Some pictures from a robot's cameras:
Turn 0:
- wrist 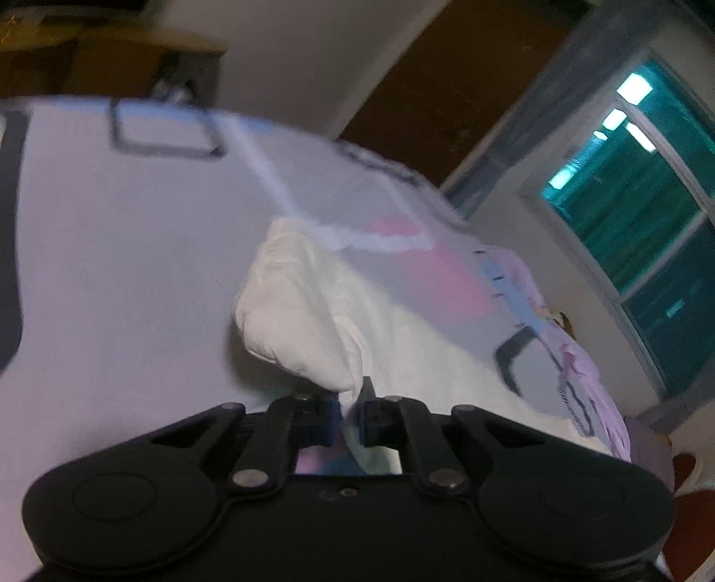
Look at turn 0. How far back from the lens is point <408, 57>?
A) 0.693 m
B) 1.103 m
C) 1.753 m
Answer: C)
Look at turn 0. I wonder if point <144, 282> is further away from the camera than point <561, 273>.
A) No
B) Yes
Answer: A)
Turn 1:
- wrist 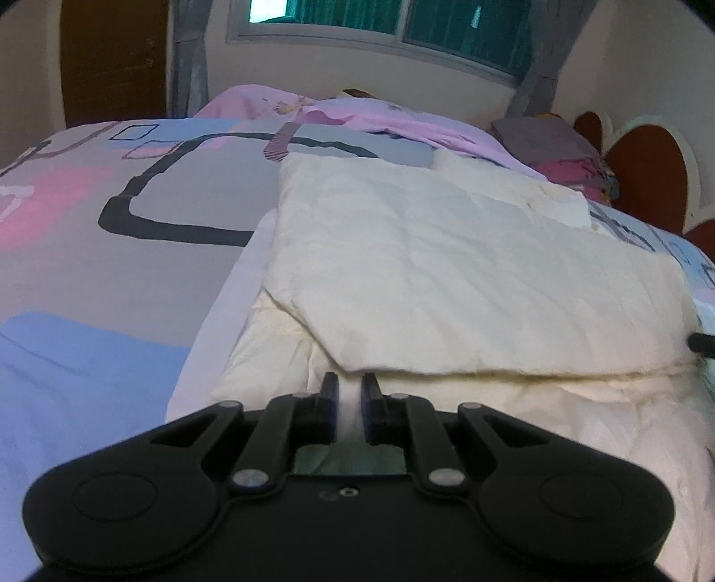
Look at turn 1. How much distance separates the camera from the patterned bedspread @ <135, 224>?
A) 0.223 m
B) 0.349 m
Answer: A)
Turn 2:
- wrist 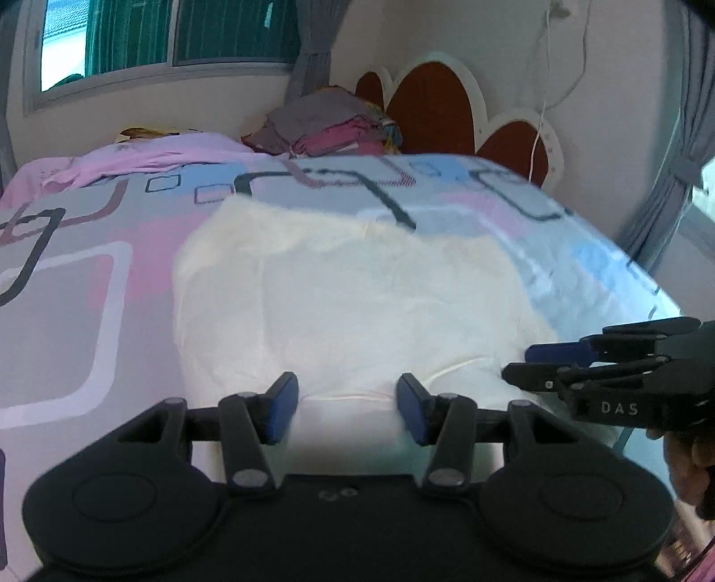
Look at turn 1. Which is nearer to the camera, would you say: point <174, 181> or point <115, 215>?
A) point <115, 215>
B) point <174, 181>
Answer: A)
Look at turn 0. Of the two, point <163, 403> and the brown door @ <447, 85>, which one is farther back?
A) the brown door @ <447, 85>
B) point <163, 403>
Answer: A)
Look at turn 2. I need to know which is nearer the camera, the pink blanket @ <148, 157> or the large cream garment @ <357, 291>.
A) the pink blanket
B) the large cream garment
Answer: B)
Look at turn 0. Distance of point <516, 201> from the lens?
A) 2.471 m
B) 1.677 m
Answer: B)
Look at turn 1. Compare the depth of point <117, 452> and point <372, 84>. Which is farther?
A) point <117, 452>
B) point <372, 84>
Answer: B)
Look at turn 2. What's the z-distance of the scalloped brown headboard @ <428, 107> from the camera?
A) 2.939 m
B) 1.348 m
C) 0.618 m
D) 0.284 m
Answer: B)
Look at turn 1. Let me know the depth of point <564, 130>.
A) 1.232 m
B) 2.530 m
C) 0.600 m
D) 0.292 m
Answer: A)
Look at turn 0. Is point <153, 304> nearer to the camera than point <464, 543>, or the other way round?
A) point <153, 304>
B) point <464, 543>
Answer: B)
